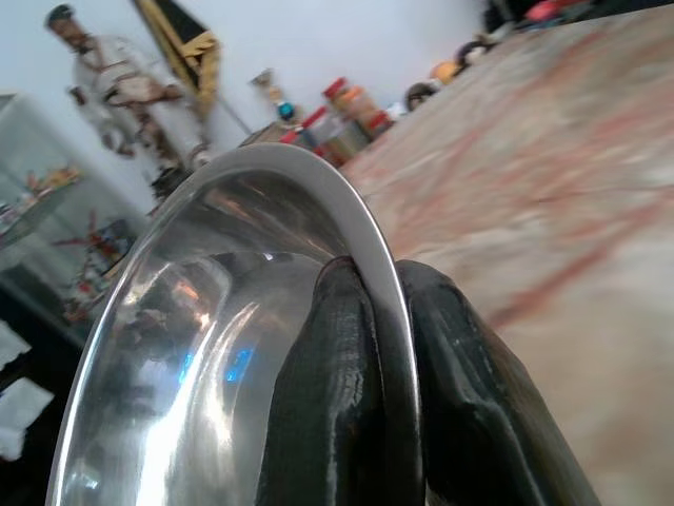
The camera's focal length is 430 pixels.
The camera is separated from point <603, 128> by 32.8 cm.
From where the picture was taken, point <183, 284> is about 17.7 cm away.
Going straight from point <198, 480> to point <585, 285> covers 20.2 cm.
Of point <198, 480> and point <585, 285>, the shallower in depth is point <198, 480>.
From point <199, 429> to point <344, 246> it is 12.2 cm.
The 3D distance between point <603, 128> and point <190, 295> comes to 32.7 cm.
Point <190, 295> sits 17.8 cm from the camera.
